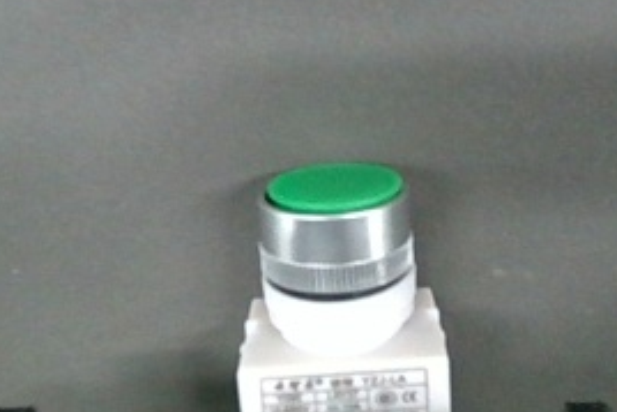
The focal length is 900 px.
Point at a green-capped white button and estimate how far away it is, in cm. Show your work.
Pixel: (337, 351)
Edge pixels: (239, 354), (446, 339)
Size in the image = √((446 - 239)² + (354 - 339)²) = 208 px
Physical size ≈ 3.7 cm
Depth = focal length × physical size / size in the image = 900 × 3.7 / 208 = 16.0 cm
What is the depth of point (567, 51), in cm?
16.9
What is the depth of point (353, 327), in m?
0.154
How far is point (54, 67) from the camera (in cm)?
16.6
